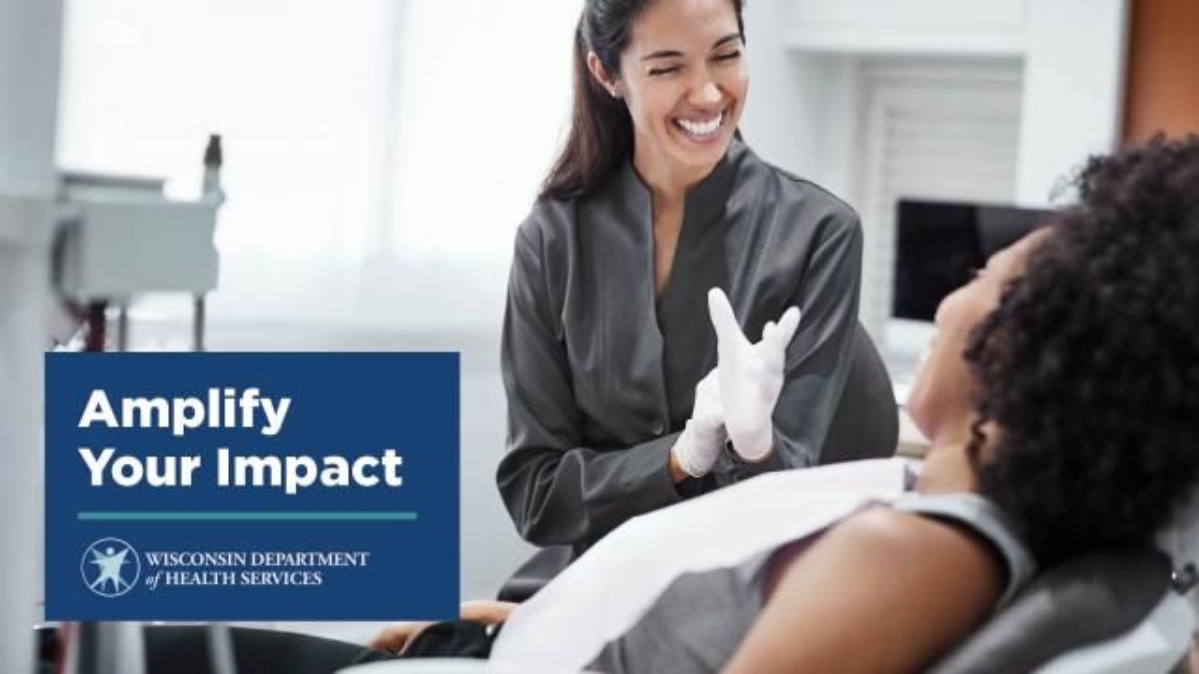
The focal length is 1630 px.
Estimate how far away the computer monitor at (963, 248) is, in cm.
360.8
